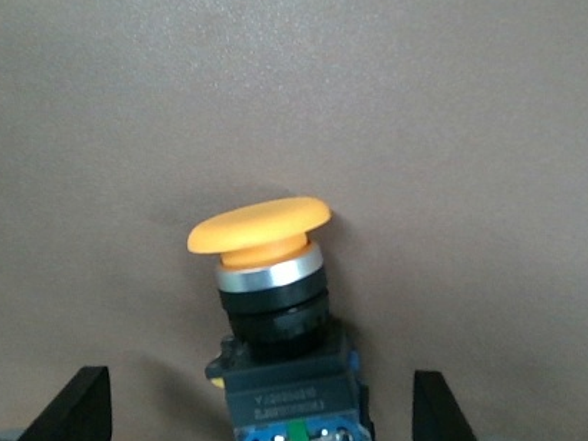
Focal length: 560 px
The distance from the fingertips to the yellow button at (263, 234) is 5.5 cm.
